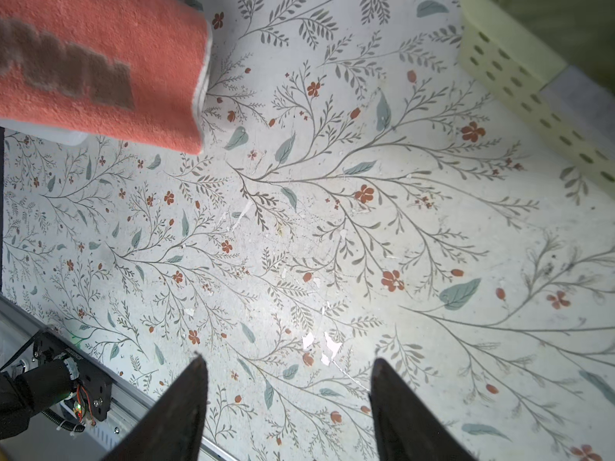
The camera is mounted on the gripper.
(1) I need the actual distance from pixel (x=72, y=43) to pixel (x=442, y=335), not the on-screen one. A rough figure will do.
Solution: 36 cm
(2) Camera-to-pixel (x=329, y=132) range? A rough figure will do.
Solution: 25 cm
(3) If I'm looking through this camera, how far away is pixel (x=537, y=78)? A rough figure will do.
Solution: 13 cm
